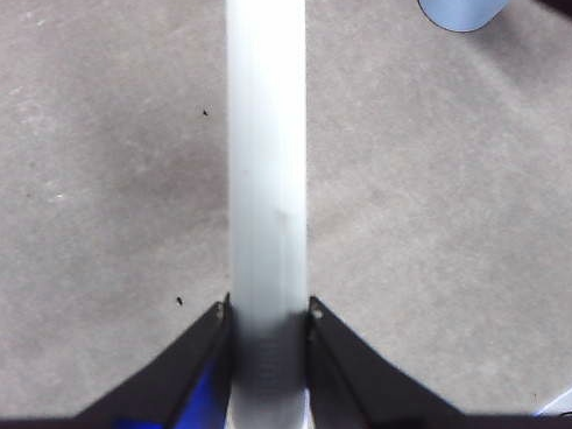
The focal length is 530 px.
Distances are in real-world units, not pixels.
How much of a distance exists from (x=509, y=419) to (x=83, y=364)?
27.3 cm

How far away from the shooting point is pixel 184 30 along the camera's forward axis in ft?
1.168

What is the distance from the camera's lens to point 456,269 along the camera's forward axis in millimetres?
329

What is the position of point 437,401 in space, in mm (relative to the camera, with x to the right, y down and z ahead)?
(24, 30, 85)

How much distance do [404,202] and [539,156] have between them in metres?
0.100

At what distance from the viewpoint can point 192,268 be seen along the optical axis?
12.21 inches

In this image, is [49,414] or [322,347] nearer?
[322,347]

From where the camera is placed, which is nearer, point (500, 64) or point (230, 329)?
point (230, 329)

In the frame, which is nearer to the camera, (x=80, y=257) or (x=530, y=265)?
(x=80, y=257)

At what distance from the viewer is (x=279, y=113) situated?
0.113 m

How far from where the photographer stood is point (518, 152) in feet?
1.175

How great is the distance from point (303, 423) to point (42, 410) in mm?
212

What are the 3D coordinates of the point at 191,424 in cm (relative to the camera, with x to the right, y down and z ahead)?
(-1.6, 3.6, 9.2)

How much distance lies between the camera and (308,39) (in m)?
0.365

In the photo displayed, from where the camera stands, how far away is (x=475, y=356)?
31.5 cm

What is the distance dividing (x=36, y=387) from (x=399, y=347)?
202 millimetres

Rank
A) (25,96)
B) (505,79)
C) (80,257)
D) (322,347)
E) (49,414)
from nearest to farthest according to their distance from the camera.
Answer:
(322,347)
(49,414)
(80,257)
(25,96)
(505,79)

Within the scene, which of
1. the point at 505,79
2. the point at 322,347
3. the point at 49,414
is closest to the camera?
the point at 322,347

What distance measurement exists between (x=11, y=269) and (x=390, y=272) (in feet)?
0.727

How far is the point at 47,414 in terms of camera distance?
278 mm

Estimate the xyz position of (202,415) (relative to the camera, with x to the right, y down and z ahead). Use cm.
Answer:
(-1.6, 3.7, 9.9)

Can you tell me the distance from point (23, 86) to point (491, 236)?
31.0 cm

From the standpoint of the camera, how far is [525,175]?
35.4 centimetres
